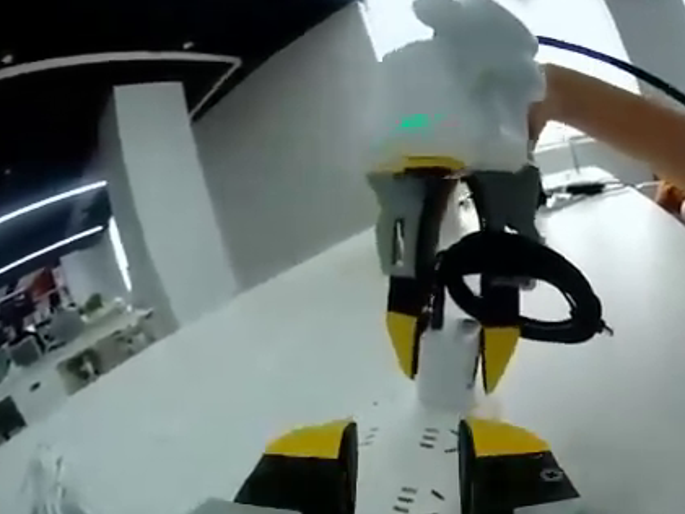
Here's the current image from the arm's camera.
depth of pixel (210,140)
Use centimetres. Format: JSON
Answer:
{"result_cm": 360.6}
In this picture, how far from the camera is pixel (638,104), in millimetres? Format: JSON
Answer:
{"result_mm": 140}
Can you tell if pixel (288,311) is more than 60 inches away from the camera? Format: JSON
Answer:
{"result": false}
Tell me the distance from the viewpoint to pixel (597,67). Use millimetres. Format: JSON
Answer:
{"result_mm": 1478}
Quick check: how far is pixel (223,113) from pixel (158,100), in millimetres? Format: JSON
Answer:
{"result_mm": 939}
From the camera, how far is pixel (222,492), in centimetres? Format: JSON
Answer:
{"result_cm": 21.6}
